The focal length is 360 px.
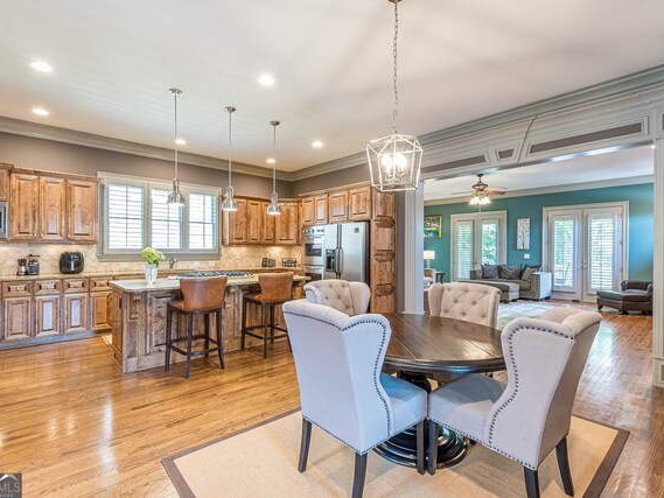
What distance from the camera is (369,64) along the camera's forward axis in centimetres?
316

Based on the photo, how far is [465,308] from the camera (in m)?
3.12

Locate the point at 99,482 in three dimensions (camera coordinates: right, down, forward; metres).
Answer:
(-1.29, 1.29, 1.95)

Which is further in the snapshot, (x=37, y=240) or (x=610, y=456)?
(x=37, y=240)

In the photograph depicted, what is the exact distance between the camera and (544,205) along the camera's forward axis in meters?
9.39

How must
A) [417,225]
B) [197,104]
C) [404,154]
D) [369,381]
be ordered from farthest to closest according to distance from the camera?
[417,225], [197,104], [404,154], [369,381]

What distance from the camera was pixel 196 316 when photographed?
4047 mm

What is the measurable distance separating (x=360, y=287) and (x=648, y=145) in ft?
10.0

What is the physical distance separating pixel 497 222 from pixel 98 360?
388 inches

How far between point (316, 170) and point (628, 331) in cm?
578

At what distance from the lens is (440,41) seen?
283 centimetres

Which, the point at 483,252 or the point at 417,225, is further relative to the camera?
the point at 483,252

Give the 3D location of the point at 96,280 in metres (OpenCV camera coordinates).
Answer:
(-3.26, 0.43, 4.86)

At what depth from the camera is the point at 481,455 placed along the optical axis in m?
2.28

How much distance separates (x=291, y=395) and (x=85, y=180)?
4335 mm

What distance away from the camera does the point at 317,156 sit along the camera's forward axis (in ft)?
20.7

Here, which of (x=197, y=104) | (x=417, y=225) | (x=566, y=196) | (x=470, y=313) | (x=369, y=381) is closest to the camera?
(x=369, y=381)

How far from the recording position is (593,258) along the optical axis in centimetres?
869

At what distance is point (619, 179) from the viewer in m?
8.23

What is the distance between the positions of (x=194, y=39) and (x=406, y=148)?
333 cm

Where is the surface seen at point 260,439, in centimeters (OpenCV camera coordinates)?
(-49, 129, 243)

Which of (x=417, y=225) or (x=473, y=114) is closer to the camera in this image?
(x=473, y=114)

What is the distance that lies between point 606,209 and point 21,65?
10.6 metres
